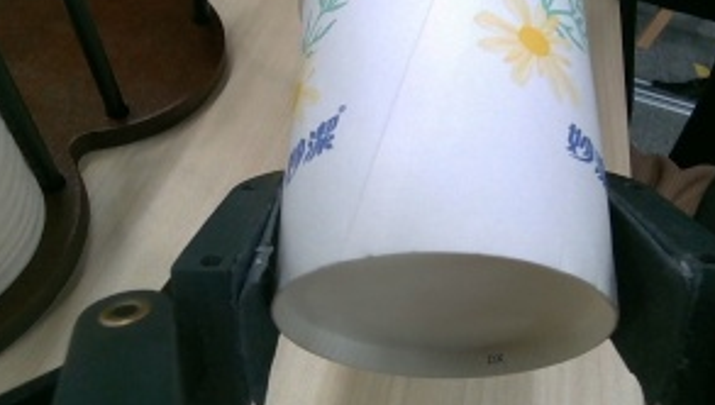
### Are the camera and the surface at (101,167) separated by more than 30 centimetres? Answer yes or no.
no

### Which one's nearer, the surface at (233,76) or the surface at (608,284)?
The surface at (608,284).

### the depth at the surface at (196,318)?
About 6.8 centimetres.

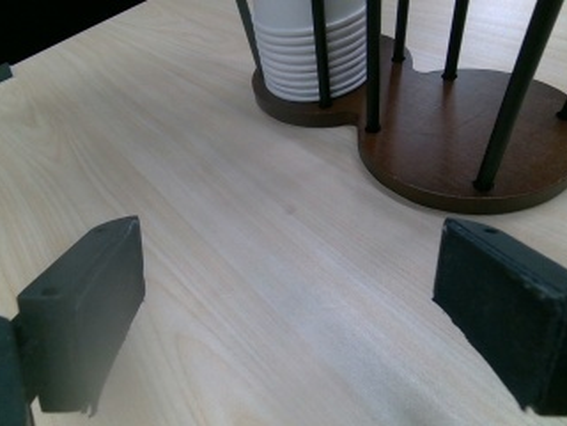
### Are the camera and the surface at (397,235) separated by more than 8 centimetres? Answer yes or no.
yes

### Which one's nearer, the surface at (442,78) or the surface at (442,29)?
The surface at (442,78).

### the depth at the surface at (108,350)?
About 7.5 centimetres.

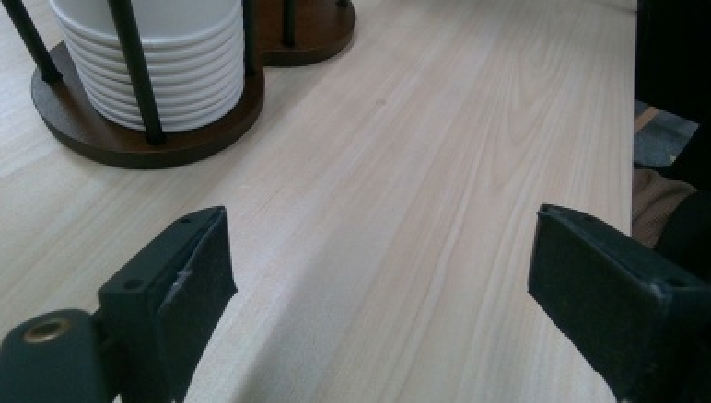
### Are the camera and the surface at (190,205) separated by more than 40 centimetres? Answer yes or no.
no

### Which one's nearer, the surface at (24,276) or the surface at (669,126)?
The surface at (24,276).

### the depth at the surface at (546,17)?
About 34.7 centimetres.

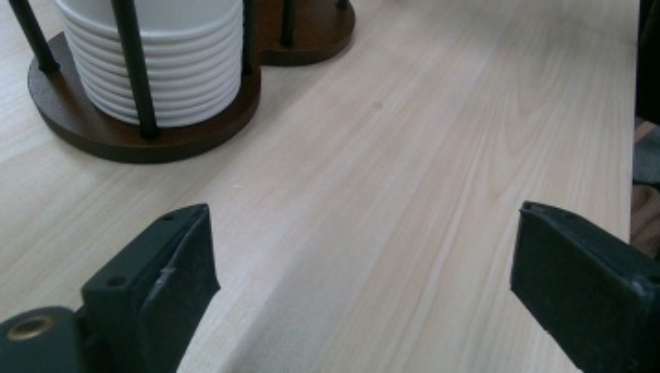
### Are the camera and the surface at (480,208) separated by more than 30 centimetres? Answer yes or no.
no

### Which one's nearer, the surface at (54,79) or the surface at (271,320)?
The surface at (271,320).

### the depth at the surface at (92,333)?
About 6.1 centimetres.

